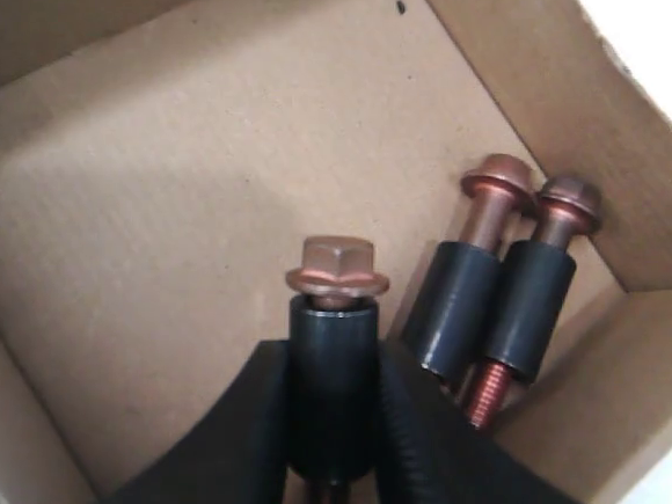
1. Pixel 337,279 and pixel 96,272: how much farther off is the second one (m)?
0.043 m
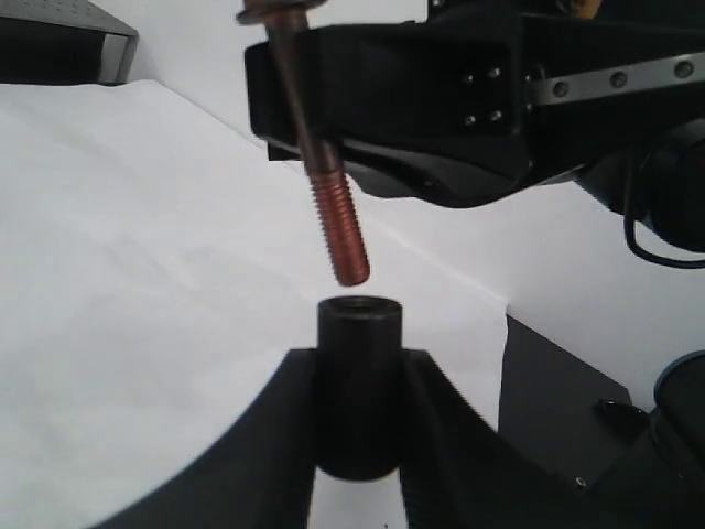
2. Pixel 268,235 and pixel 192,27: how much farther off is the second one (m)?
0.205 m
